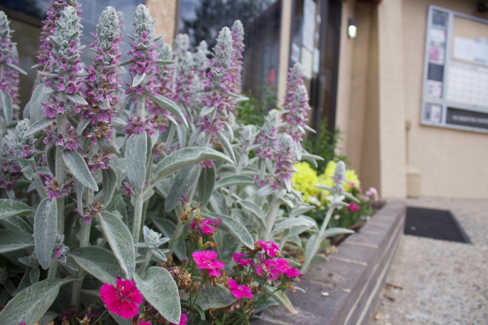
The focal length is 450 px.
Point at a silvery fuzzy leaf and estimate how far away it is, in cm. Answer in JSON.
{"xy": [184, 161], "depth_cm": 42.7}
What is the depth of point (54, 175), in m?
0.415
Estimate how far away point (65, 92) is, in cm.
38.0
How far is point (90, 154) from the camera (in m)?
0.411
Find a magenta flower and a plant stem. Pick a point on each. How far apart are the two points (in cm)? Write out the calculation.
Magenta flower: at (122, 297), depth ≈ 36.6 cm
Plant stem: at (138, 217), depth ≈ 45.4 cm
Gap in the image plane ≈ 5.6 cm
Depth gap = 45.4 - 36.6 = 8.8 cm
Distance = √(gap in the image plane² + depth gap²) = √(5.6² + 8.8²) = 10.4 cm
